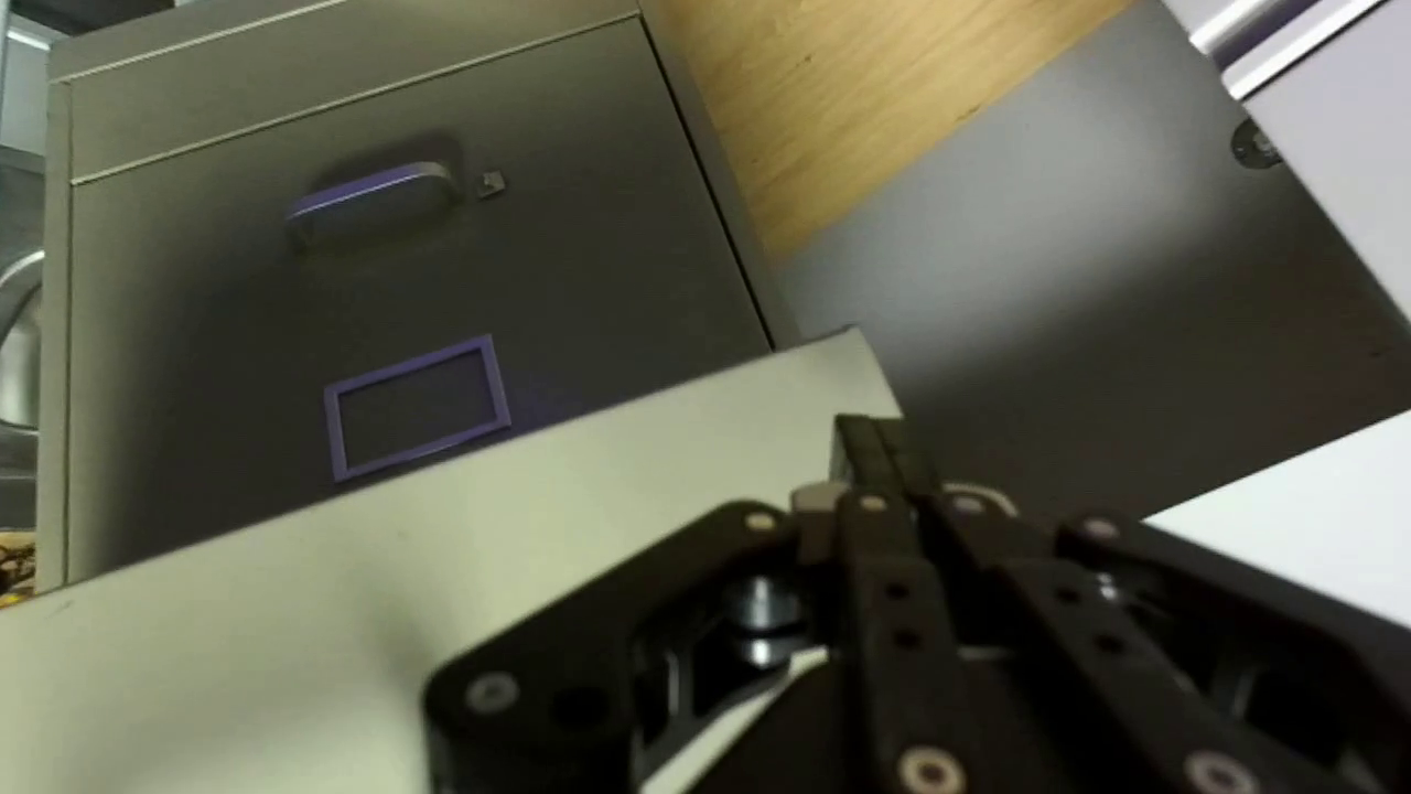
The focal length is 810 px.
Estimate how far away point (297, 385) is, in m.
0.428
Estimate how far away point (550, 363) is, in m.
0.416
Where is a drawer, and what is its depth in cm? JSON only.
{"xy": [227, 318], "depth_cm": 44.6}
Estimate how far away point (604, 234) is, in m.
0.441
